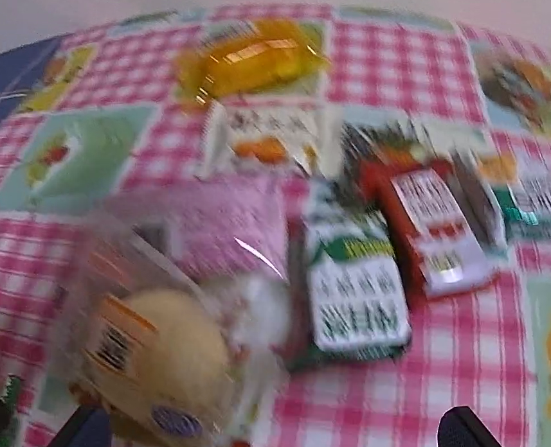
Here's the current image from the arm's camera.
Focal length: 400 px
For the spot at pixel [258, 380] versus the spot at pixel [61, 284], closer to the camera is the spot at pixel [258, 380].
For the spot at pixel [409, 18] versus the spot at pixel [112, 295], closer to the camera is the spot at pixel [112, 295].
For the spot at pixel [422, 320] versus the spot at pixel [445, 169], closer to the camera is the spot at pixel [422, 320].
